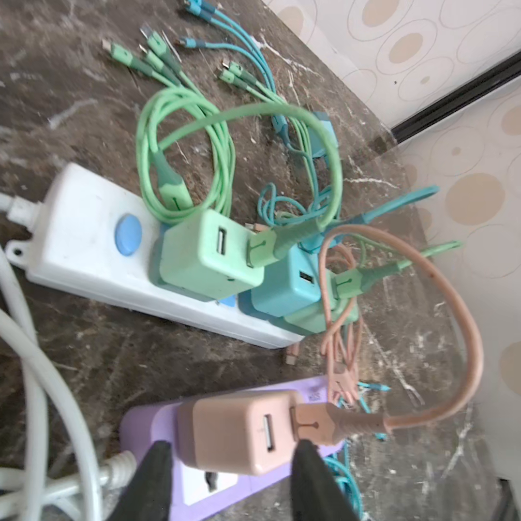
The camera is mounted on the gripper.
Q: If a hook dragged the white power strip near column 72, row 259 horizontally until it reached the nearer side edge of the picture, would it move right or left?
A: Left.
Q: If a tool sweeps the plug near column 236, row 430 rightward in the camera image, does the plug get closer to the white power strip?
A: No.
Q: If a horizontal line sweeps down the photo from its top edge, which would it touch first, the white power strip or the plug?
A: The white power strip.
